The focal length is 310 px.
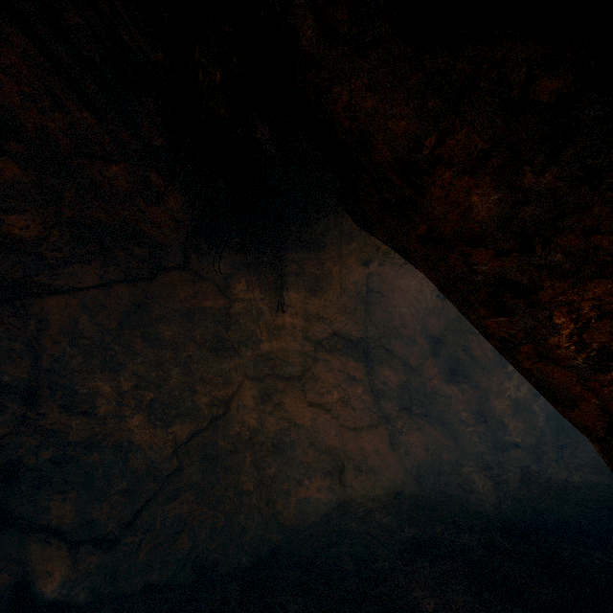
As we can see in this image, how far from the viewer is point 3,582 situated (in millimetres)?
3910

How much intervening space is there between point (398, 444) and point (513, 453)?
9.49 ft

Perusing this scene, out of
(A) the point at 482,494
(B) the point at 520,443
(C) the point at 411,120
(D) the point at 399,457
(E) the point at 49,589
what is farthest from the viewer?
(B) the point at 520,443

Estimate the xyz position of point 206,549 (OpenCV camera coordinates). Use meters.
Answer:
(-1.34, 3.26, 4.11)

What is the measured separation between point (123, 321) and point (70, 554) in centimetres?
314

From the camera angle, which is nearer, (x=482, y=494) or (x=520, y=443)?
(x=482, y=494)

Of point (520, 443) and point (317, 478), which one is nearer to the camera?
point (317, 478)

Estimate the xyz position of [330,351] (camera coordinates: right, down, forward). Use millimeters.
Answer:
(524, 955, 6574)

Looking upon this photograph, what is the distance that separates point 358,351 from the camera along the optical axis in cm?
706

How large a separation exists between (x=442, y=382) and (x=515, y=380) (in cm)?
353

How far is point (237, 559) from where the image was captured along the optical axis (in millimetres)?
4066

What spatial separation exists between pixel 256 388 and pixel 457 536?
3.66m

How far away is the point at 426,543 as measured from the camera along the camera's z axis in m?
4.03

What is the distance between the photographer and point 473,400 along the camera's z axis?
324 inches

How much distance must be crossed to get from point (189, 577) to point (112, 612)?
84 cm

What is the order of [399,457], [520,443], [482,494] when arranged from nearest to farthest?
[482,494]
[399,457]
[520,443]

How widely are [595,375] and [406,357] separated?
700 cm

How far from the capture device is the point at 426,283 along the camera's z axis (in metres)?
8.07

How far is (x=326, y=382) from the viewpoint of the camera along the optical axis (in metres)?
6.17

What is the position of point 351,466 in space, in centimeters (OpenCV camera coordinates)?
(83, 300, 574)

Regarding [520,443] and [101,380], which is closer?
[101,380]

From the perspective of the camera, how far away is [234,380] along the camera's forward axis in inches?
216

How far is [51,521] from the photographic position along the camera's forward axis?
4.16 meters
